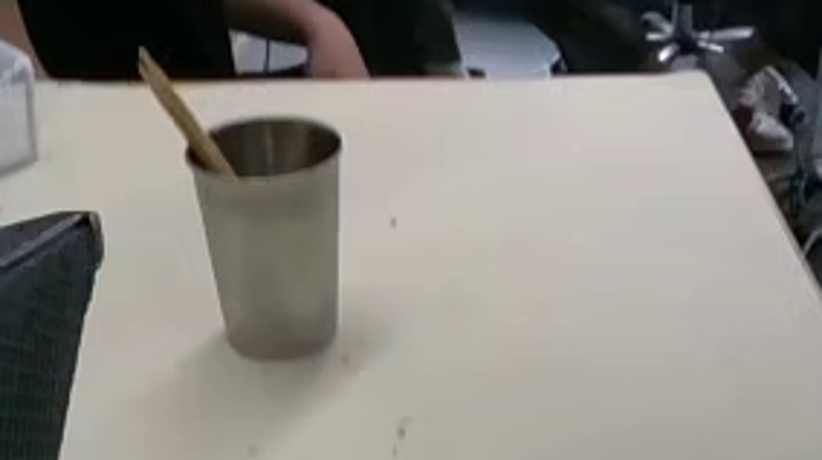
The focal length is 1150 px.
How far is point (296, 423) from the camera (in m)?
0.440
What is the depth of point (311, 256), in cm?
46.4
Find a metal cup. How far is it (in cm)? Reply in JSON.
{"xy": [273, 221], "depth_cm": 45.1}
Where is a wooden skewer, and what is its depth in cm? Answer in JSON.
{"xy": [157, 82], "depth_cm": 44.8}
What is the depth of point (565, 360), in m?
0.472
